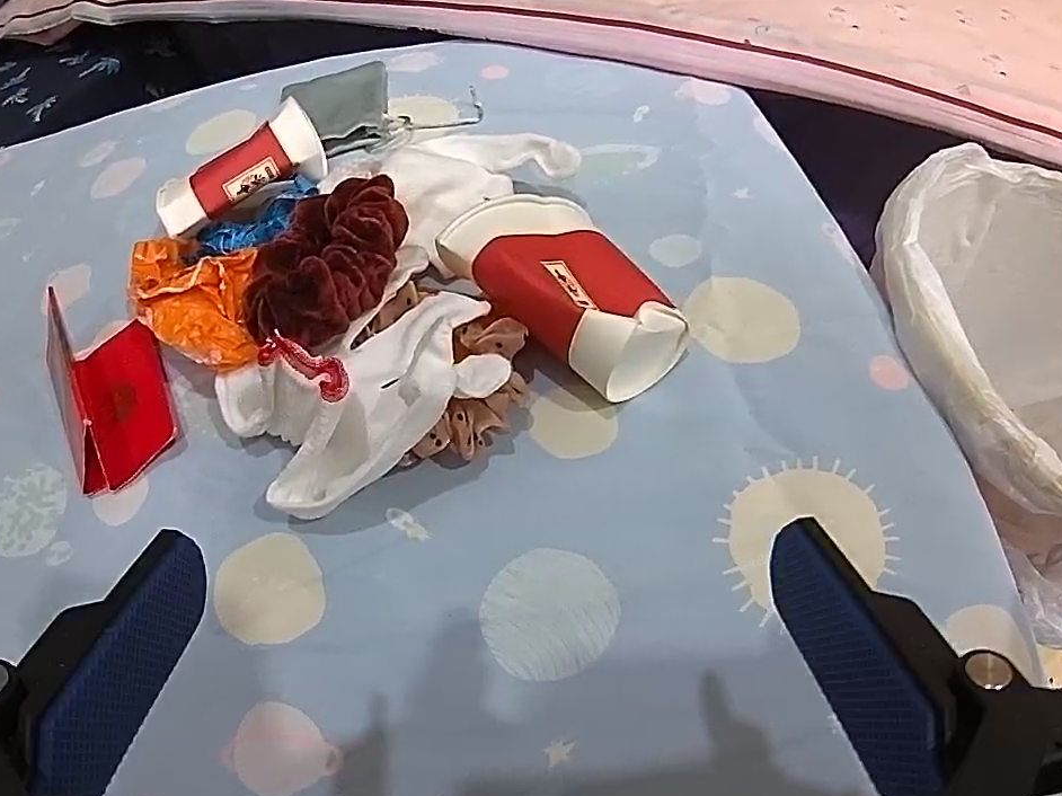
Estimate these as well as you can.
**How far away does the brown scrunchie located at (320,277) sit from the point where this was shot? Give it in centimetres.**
23.6

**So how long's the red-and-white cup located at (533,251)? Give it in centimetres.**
10.2

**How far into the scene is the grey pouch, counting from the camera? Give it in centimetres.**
43.7

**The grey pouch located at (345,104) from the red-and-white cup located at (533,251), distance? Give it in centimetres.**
23.1

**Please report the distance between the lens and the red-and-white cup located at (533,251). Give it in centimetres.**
27.2

